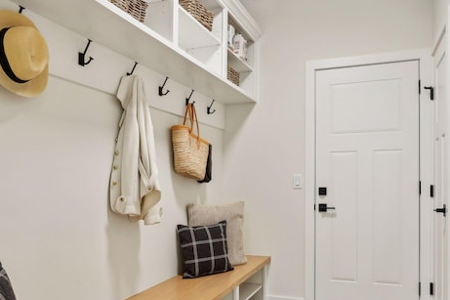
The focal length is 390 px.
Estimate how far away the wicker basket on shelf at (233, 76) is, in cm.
312.3
